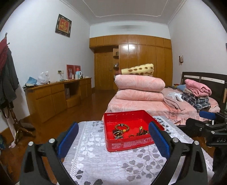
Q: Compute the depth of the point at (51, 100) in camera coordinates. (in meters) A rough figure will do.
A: The camera is 1.28 meters from the point at (51, 100).
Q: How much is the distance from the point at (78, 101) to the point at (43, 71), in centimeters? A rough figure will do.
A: 118 centimeters or so.
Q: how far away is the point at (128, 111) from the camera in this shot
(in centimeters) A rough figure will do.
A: About 50 centimeters.
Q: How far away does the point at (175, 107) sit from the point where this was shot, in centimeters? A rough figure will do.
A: 81 centimeters or so.
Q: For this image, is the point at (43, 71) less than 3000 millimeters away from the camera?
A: Yes
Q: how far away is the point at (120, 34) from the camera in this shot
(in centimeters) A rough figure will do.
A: Approximately 294 centimeters.
